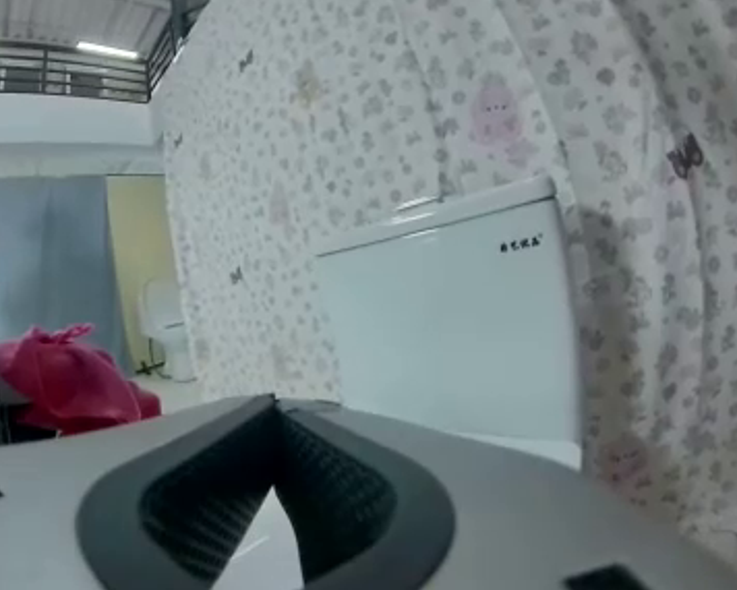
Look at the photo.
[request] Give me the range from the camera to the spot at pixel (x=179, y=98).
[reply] 1.05m.
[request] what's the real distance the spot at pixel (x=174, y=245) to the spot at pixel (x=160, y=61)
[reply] 3.65m.
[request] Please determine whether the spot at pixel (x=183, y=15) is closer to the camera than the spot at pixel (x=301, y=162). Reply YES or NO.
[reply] NO.
